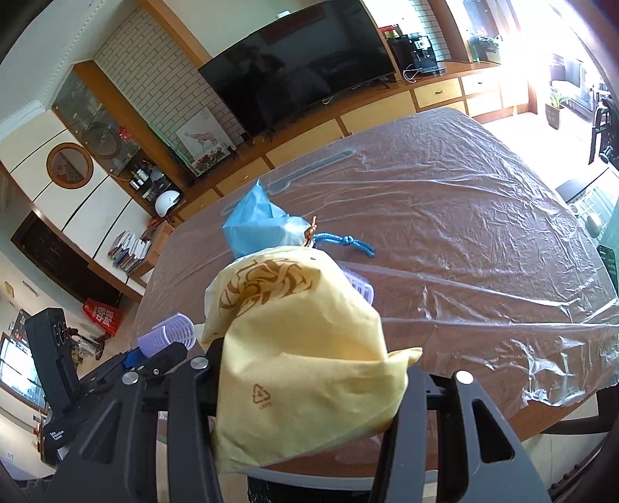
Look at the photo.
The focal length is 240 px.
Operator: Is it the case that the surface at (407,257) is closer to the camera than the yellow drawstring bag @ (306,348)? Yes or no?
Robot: no
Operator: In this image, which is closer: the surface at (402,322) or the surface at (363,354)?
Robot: The surface at (363,354) is closer to the camera.
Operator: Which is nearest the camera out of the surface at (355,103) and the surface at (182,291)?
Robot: Pretty sure it's the surface at (182,291).
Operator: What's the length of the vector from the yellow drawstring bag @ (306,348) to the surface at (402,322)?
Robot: roughly 0.121 m
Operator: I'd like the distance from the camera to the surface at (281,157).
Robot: I'd estimate 1.568 m.
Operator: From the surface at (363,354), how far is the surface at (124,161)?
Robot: That's roughly 2.563 m.
